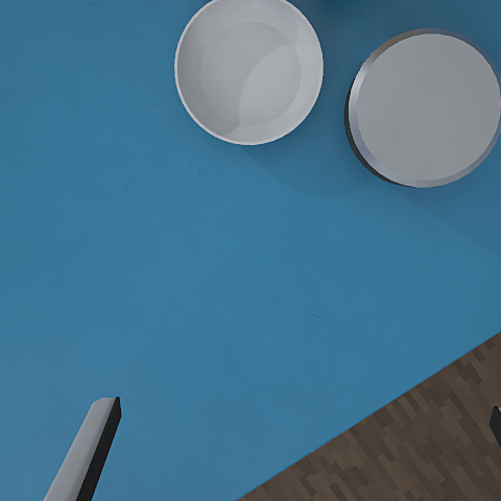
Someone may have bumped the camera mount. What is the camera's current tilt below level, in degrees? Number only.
81
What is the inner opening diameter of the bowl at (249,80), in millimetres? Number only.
81
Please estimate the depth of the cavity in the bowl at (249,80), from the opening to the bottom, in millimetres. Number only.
16
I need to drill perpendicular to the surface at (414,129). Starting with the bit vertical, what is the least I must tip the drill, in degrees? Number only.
0
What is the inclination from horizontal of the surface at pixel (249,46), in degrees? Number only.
0
